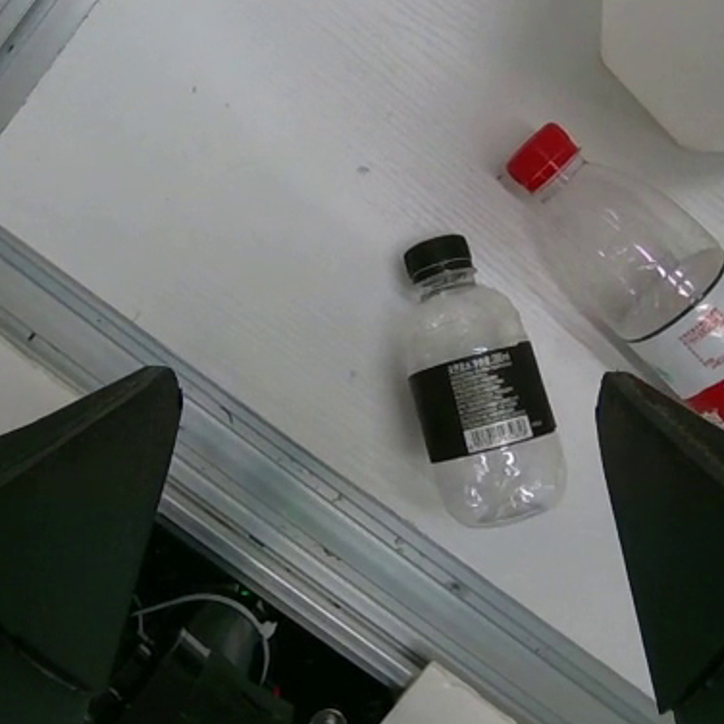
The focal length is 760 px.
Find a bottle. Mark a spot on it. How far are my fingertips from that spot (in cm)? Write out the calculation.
Where the fingertips would meet: pixel (383, 387), depth: about 14.9 cm
Bottle: pixel (474, 380), depth: about 33.2 cm
Ahead = object depth - fingertip depth = 33.2 - 14.9 = 18.3 cm
Right of the fingertips: about 3.3 cm
Down from the fingertips: about 1.8 cm
Total distance = sqrt(ahead^2 + right^2 + down^2) = sqrt(18.3^2 + 3.3^2 + 1.8^2) = 18.7 cm
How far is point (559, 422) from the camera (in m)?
0.40
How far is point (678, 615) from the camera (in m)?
0.10
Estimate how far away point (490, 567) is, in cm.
40.3
